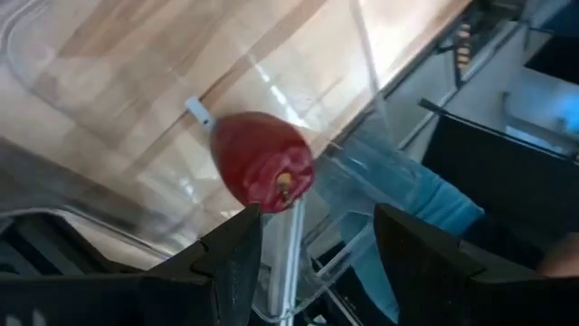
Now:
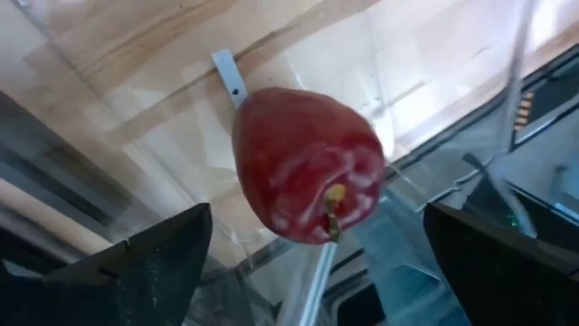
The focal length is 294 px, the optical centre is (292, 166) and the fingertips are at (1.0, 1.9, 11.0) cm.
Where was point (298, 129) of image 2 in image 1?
[253, 147]
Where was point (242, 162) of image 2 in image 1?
[224, 174]
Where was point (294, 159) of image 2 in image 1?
[254, 166]
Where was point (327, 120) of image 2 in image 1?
[269, 137]
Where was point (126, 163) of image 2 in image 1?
[141, 188]
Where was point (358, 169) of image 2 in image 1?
[294, 162]
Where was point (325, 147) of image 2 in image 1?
[271, 154]
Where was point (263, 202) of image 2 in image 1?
[242, 194]
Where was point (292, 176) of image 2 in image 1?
[255, 176]
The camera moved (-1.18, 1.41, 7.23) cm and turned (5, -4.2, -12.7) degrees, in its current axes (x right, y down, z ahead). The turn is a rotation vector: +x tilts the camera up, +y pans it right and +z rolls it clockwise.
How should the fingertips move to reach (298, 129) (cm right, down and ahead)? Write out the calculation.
Same point in image 1: (253, 147)
Lens distortion: small
Without the rotation = (253, 147) rotated by (-5, 4.2, 12.7) degrees = (277, 167)
Disparity in y = 167 - 129 = 38 px
Pixels from centre = 167 - 166 = 1 px
Depth = (focal length · move down - pixels from centre · move ahead) / disparity = (294 · 1.41 - 1 · 7.23) / 38 = (414.54 - 7.23) / 38 = 407.31 / 38 = 10.7 cm
Right of the camera = (x - centre x) · depth / focal length = (298 - 292) · 10.7 / 294 = 0.2 cm
Down from the camera = (y - centre y) · depth / focal length = (129 - 166) · 10.7 / 294 = -1.3 cm
Offset = (right, down, depth) - fingertips = (0.2, -1.3, 10.7) - (1.0, 1.9, 11.0) = (-0.8, -3.2, -0.3) cm
Would closing now pinch that exact spot? no
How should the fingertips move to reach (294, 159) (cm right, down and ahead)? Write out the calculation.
Same point in image 1: (254, 166)
Lens distortion: small
Without the rotation = (254, 166) rotated by (-5, 4.2, 12.7) degrees = (274, 185)
Disparity in y = 185 - 159 = 26 px
Pixels from centre = 185 - 166 = 19 px
Depth = (focal length · move down - pixels from centre · move ahead) / disparity = (294 · 1.41 - 19 · 7.23) / 26 = (414.54 - 137.37) / 26 = 277.17 / 26 = 10.7 cm
Right of the camera = (x - centre x) · depth / focal length = (294 - 292) · 10.7 / 294 = 0.1 cm
Down from the camera = (y - centre y) · depth / focal length = (159 - 166) · 10.7 / 294 = -0.3 cm
Offset = (right, down, depth) - fingertips = (0.1, -0.3, 10.7) - (1.0, 1.9, 11.0) = (-0.9, -2.2, -0.3) cm
Would closing now pinch that exact spot? no
